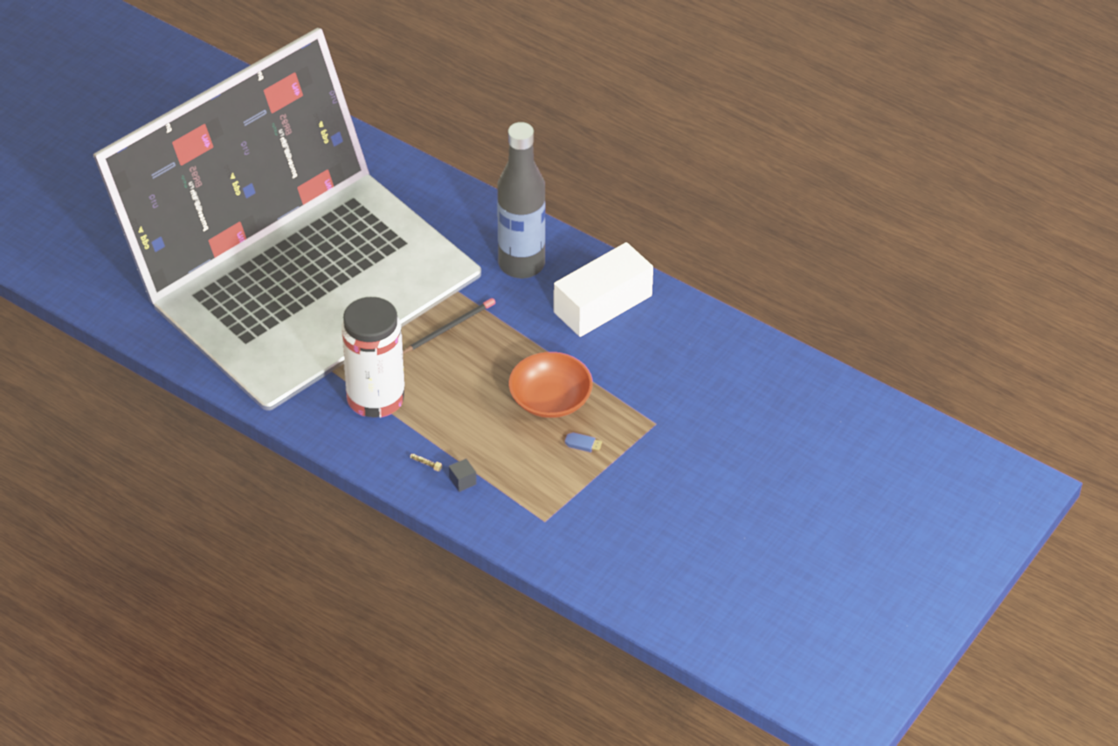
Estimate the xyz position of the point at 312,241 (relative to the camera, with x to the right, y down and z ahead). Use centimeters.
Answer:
(-31.8, -16.9, 350.6)

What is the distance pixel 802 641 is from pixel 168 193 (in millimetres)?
978

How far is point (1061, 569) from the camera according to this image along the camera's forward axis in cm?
393.7

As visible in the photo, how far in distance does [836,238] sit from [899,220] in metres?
0.113

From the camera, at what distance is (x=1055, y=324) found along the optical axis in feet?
13.957

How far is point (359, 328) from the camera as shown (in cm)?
321.7

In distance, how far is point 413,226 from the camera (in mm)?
3526

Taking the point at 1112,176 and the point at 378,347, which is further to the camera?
the point at 1112,176

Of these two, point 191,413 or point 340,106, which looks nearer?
point 340,106

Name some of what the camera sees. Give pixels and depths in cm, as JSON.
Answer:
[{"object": "jar", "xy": [373, 356], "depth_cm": 323.5}, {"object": "plug", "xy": [583, 442], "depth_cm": 329.2}]

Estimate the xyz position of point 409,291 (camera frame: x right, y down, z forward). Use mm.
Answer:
(-190, -104, 3450)

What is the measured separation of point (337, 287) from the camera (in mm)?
3454

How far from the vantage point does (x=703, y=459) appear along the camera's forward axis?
328.7 cm

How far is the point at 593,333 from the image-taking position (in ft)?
11.225

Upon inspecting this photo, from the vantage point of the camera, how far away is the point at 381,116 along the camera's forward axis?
4.556 m

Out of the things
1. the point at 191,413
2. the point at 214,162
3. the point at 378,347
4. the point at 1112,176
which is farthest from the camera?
the point at 1112,176

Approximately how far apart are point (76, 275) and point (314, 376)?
14.31 inches

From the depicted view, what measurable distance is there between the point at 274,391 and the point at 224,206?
0.276 metres
